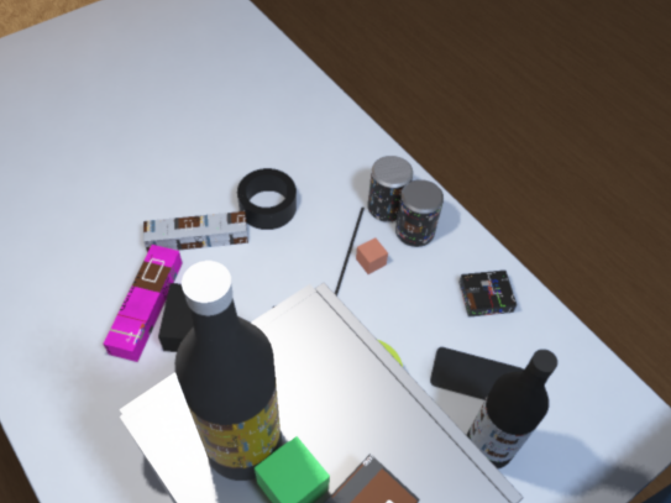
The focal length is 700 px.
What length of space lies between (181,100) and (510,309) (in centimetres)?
79.9

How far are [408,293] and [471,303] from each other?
0.364ft

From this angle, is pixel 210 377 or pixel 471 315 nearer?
pixel 210 377

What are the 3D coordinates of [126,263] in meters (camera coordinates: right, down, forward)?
(-0.370, 0.022, 1.231)

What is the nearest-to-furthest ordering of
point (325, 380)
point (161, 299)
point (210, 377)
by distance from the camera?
point (210, 377)
point (325, 380)
point (161, 299)

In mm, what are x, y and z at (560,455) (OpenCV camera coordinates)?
(344, 312, 1061)

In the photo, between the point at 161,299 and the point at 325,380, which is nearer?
the point at 325,380

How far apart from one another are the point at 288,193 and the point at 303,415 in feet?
2.078

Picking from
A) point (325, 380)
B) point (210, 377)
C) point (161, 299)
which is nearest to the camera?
point (210, 377)

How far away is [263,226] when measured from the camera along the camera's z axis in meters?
1.274

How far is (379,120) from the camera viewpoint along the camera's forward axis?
2.568 meters

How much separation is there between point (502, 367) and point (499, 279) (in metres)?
0.158

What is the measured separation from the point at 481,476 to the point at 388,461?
0.298 ft

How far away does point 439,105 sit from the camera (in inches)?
103.23

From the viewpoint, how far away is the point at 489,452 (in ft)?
3.261

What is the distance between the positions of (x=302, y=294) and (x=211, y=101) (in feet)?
2.639

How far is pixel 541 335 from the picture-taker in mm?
1177

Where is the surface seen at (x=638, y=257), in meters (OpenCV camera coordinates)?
(0.983, 0.020, 2.258)

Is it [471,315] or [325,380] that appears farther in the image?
[471,315]

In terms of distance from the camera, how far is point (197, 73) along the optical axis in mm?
1511

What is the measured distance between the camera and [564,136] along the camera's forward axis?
2553 mm

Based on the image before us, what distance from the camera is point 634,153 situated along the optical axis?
8.255 feet

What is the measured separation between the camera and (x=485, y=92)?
267.2cm
